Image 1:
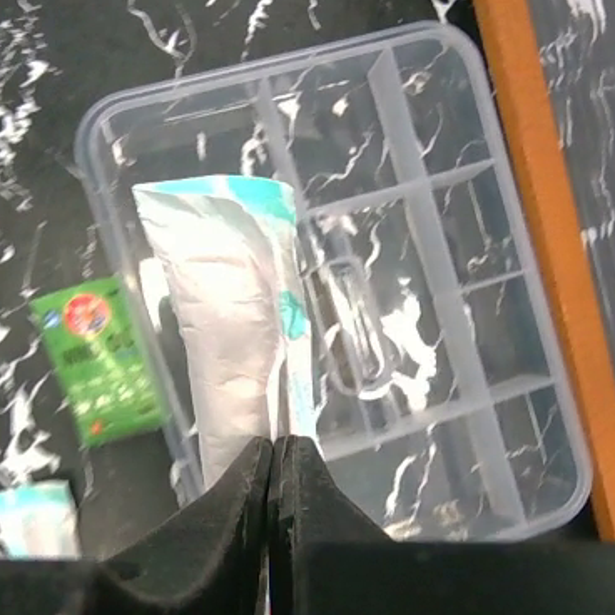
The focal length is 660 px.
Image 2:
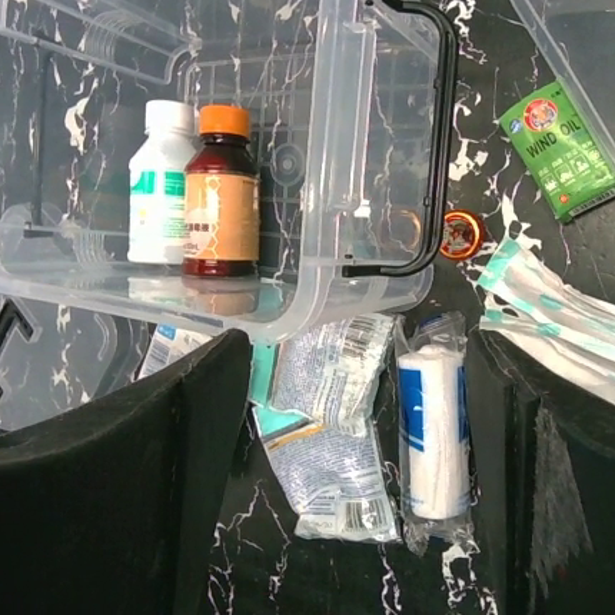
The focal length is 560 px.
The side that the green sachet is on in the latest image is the right.
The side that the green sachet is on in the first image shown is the left.
